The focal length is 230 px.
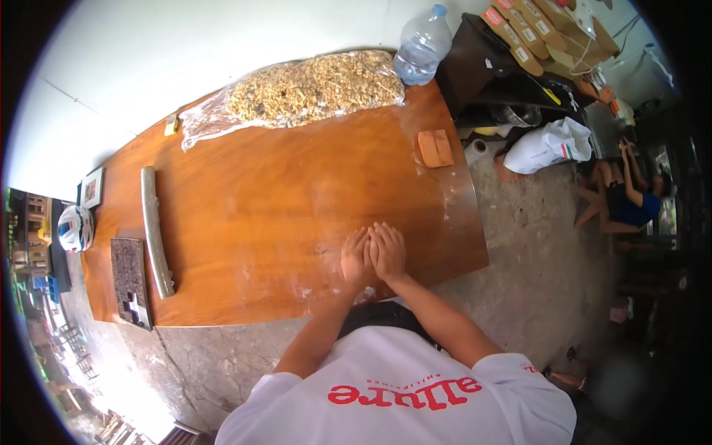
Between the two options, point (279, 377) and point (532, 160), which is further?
point (532, 160)

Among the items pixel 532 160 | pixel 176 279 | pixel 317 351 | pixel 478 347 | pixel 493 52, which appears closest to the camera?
pixel 478 347

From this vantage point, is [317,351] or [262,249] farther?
[262,249]

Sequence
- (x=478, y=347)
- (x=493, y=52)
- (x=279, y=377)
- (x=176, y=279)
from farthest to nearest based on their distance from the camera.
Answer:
1. (x=176, y=279)
2. (x=493, y=52)
3. (x=478, y=347)
4. (x=279, y=377)

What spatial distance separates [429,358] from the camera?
0.293 metres

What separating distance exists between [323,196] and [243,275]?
371mm

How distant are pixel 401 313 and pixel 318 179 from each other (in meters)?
0.471

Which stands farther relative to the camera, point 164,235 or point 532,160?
point 532,160

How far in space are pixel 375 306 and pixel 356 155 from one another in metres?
0.465

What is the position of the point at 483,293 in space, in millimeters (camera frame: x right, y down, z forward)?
(957, 542, 1457)

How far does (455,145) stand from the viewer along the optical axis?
2.403 ft

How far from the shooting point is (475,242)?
0.713m

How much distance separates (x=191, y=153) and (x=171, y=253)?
392mm

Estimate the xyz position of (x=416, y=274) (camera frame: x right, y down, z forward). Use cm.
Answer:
(19.5, 17.0, 69.7)

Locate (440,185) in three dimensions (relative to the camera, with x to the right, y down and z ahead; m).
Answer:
(0.285, -0.120, 0.722)

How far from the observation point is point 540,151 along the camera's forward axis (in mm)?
1106

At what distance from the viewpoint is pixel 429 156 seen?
2.339 ft

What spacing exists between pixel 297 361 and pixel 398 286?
0.302 m

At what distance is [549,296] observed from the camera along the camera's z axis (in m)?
1.474

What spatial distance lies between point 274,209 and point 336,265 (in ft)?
0.868

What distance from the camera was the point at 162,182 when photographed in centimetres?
67.9

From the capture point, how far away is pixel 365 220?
0.707 meters

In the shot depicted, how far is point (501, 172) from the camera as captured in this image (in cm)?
151.0
